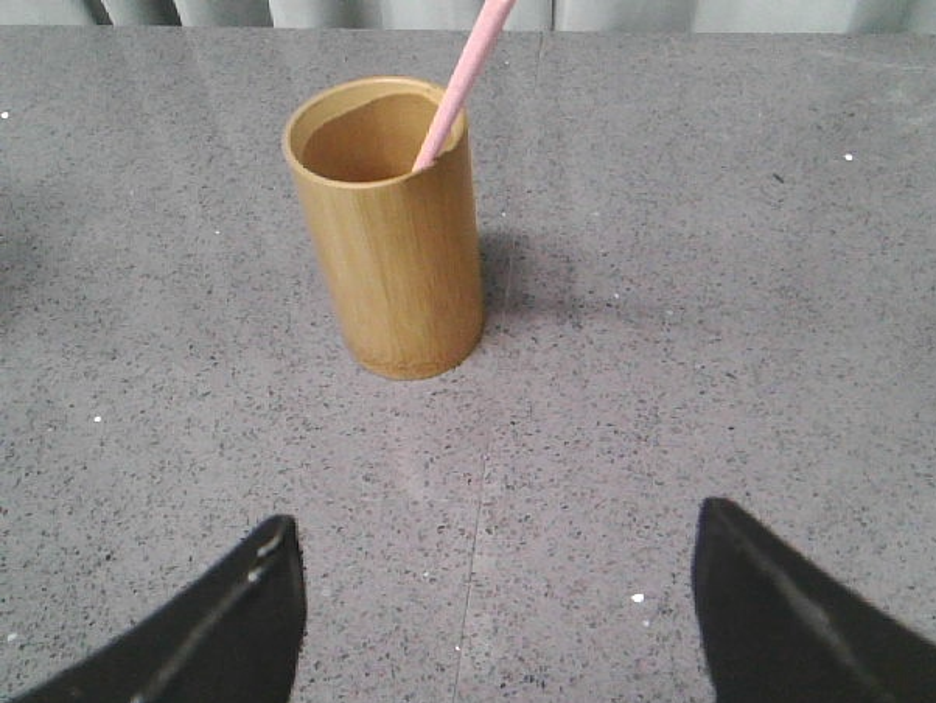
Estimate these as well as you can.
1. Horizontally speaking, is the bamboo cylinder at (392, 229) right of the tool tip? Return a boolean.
false
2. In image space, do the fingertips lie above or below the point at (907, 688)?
In the 2D image, the fingertips are above the point at (907, 688).
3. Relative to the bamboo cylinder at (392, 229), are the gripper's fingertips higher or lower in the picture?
In the picture, the gripper's fingertips appear lower than the bamboo cylinder at (392, 229).
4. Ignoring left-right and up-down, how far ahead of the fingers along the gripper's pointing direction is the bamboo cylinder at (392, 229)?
About 8.8 in along the axis.
